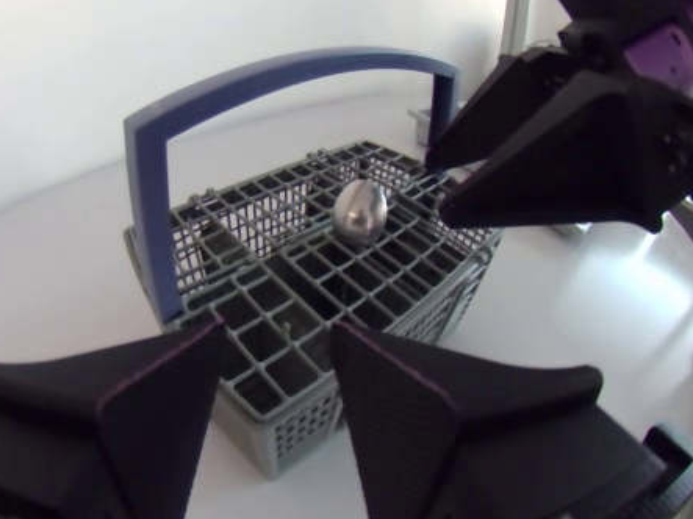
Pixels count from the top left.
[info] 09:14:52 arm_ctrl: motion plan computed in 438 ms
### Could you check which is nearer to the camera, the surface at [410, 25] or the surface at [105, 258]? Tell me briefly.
Should be the surface at [105, 258].

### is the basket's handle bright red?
no, it's blue

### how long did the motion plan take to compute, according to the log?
438 ms

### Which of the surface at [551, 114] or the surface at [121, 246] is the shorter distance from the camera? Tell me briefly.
The closer one is the surface at [551, 114].

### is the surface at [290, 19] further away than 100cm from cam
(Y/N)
N

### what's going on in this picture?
a robot's black gripper fingers are around a grey plastic cutlery basket with a metal utensil standing in it, on a white surface.

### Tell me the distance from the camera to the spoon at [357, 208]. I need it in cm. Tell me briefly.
Maybe 18.4cm.

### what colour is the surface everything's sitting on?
white

